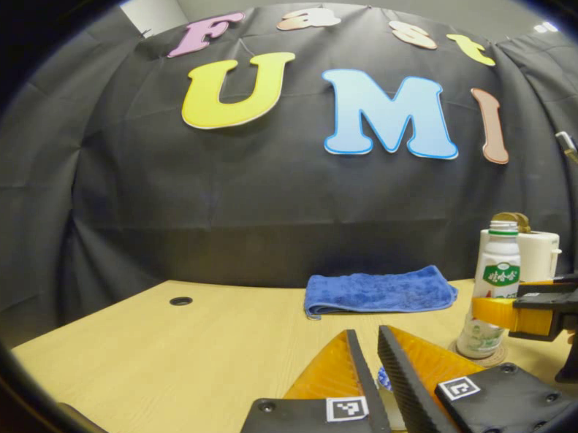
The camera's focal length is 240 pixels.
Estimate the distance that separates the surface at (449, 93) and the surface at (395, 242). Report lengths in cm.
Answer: 61.1 centimetres
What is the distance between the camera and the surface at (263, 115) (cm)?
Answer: 60.2 centimetres
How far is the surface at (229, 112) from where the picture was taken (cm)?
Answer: 58.7 centimetres
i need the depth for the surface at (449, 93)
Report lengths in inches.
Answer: 20.9 inches
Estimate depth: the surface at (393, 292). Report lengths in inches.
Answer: 18.2 inches
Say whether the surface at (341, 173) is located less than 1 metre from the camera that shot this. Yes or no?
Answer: yes
